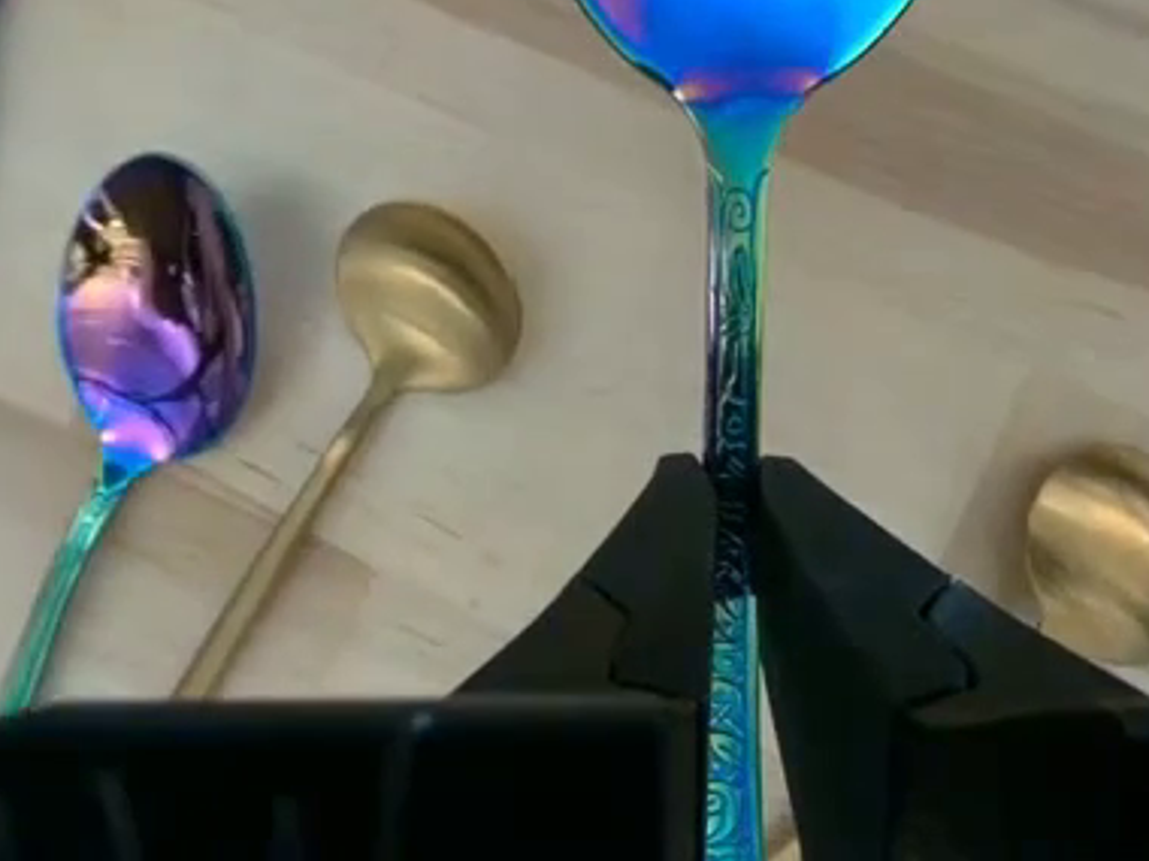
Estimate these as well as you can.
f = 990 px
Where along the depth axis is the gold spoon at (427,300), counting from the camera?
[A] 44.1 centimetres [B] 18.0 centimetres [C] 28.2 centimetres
[B]

